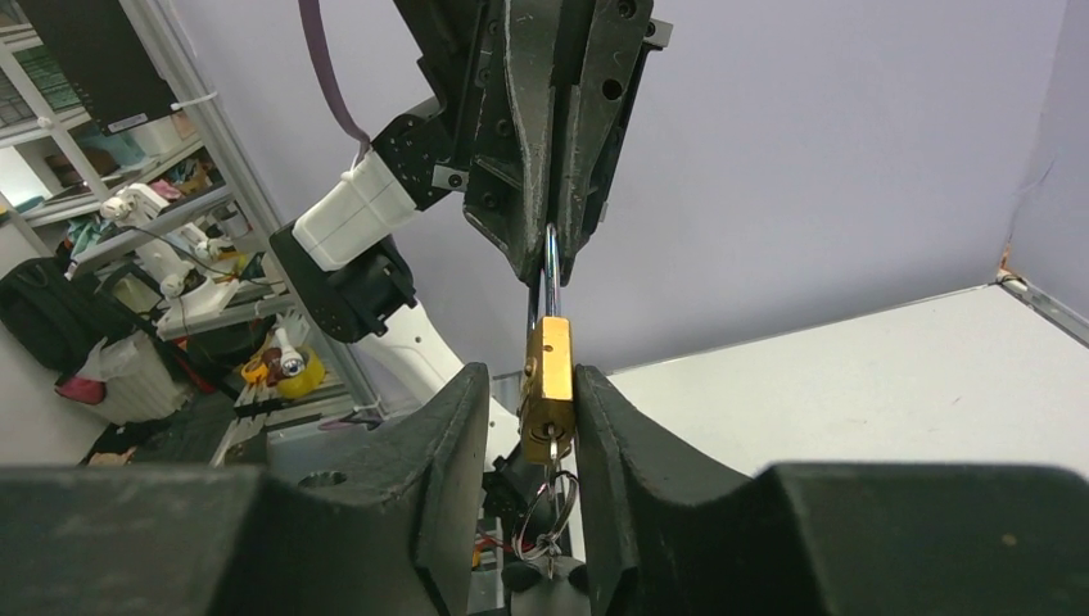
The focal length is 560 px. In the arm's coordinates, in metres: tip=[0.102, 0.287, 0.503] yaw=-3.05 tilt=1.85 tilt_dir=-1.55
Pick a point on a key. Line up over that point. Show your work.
Key: at (554, 452)
Where the gripper would land: (529, 375)
Offset right in the picture ≈ 0.005 m
Offset up in the picture ≈ -0.022 m
Picture right, in the arm's axes = (cos(yaw), sin(yaw)) = (cos(-3.05), sin(-3.05)) = (-0.996, -0.091)
Picture up, in the arm's axes = (-sin(yaw), cos(yaw)) = (0.091, -0.996)
Move = offset right · picture right + offset up · picture up = 0.005 · (-0.996, -0.091) + (-0.022) · (0.091, -0.996) = (-0.007, 0.021) m
New position = tip + move = (0.102, 0.287) + (-0.007, 0.021) = (0.095, 0.308) m
Length of the move = √((-0.007)² + 0.021²) = 0.022 m
Lined up already (within 0.02 m)? 0.022 ≥ 0.02, so no
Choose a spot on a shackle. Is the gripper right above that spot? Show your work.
Shackle: at (551, 262)
Where the gripper would land: (529, 375)
Offset right in the picture ≈ 0.009 m
Offset up in the picture ≈ 0.040 m
Picture right, in the arm's axes = (cos(yaw), sin(yaw)) = (cos(-3.05), sin(-3.05)) = (-0.996, -0.091)
Picture up, in the arm's axes = (-sin(yaw), cos(yaw)) = (0.091, -0.996)
Move = offset right · picture right + offset up · picture up = 0.009 · (-0.996, -0.091) + 0.040 · (0.091, -0.996) = (-0.005, -0.041) m
New position = tip + move = (0.102, 0.287) + (-0.005, -0.041) = (0.097, 0.246) m
Length of the move = √((-0.005)² + (-0.041)²) = 0.041 m
Lined up (within 0.02 m)? 0.041 ≥ 0.02, so no
